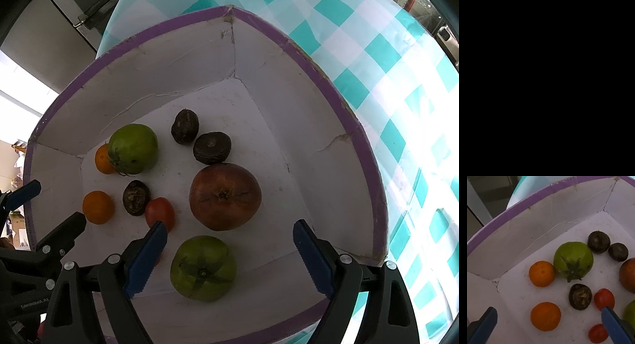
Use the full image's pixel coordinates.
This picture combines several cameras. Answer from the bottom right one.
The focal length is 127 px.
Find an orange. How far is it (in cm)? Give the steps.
Pixel: (542, 273)
Endpoints: (535, 263), (549, 284)
Apparent size = √((549 − 535)² + (284 − 263)²) = 25 px
True size ≈ 4.2 cm
Distance from the camera = focal length × true size ÷ apparent size = 127 × 4.2 ÷ 25 = 21.3 cm
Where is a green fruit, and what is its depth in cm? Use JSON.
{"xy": [573, 260], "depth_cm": 17.1}
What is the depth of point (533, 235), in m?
0.197
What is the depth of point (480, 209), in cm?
40.4
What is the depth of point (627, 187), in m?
0.165
